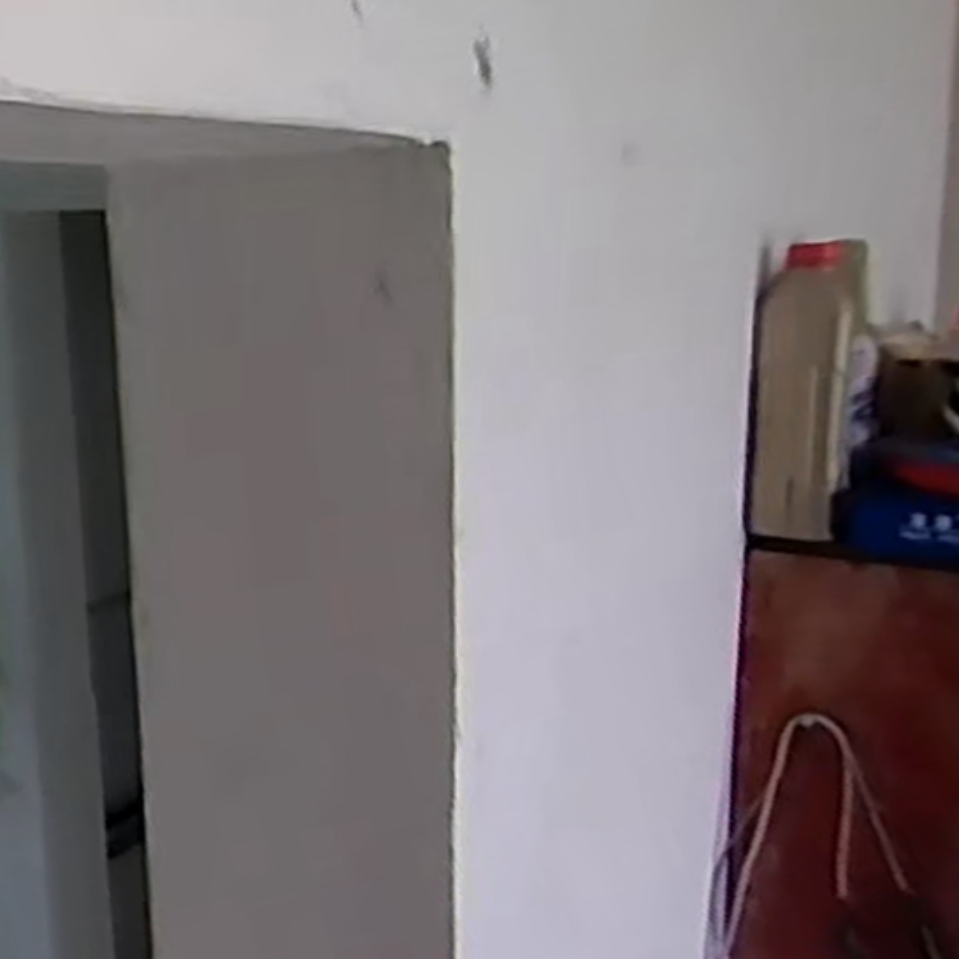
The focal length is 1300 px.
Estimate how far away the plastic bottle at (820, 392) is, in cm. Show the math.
Opposite edges: (820, 241), (805, 544)
Actual span ≈ 32.6 cm
Apparent span = sqrt((820 - 805)^2 + (544 - 241)^2) = 303 px
Depth = focal length * actual span / apparent span = 1300 * 32.6 / 303 = 139.9 cm
